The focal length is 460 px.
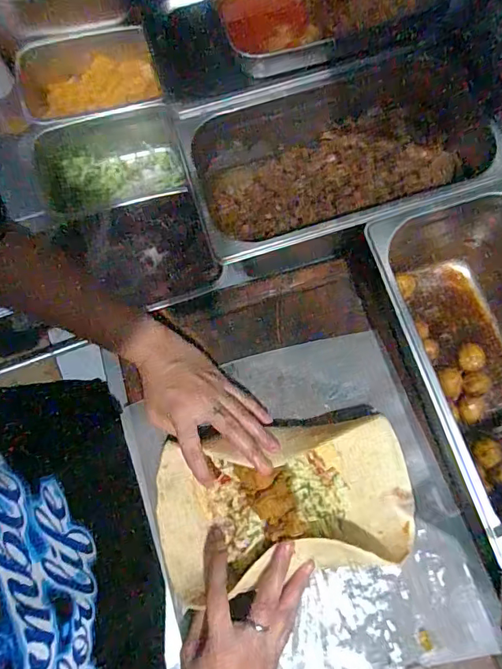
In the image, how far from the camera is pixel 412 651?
0.450 meters

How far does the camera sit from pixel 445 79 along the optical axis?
476mm

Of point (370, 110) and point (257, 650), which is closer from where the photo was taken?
point (257, 650)

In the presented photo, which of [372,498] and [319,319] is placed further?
[319,319]

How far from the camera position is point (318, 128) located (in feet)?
1.765

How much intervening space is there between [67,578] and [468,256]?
20.56 inches

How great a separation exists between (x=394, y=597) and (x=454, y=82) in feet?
1.731

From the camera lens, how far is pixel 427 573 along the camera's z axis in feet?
1.522

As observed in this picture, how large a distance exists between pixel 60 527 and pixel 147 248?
31.6 cm

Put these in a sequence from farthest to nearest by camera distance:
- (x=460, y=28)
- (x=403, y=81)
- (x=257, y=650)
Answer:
(x=403, y=81) → (x=460, y=28) → (x=257, y=650)

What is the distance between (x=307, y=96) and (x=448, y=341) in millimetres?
326

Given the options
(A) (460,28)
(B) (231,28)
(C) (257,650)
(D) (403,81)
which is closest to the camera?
(C) (257,650)

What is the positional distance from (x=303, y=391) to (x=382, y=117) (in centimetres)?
32.8

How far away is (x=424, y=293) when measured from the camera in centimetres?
56.5

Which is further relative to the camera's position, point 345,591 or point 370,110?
point 370,110

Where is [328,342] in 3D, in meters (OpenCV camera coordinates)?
(0.089, 0.009, 0.527)

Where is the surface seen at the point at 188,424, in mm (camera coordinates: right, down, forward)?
(-58, 83, 434)

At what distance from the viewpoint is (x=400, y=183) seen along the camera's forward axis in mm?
512

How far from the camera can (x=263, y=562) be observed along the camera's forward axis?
421 mm

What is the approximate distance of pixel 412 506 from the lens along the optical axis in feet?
1.568

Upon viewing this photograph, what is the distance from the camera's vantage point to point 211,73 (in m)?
0.620

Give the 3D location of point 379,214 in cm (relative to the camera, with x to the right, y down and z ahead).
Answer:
(12.6, -11.9, 44.7)

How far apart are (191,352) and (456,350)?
311 millimetres
